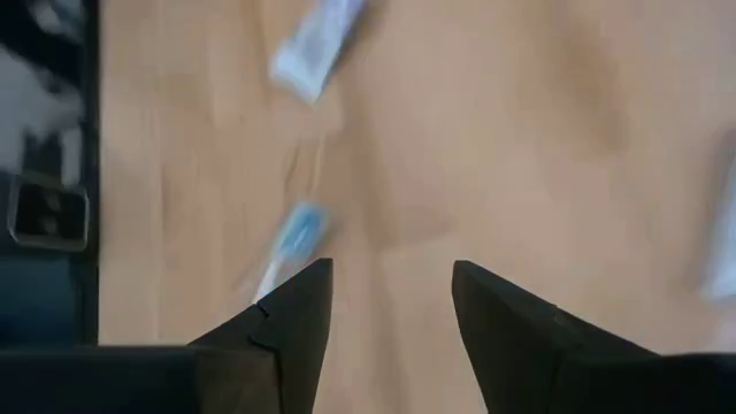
Does the tube at x=316, y=51 lie left or right of the jaws? Reply in plain English. Hmm, left.
Tell me whether the tube at x=316, y=51 is above or below the gripper axis in the wrist view, and how far. Reply in plain English. Just 6.6 centimeters up.
What is the remaining forward travel for the fingers to reach the tube at x=316, y=51? Reply in plain English. Something like 15.7 centimeters.
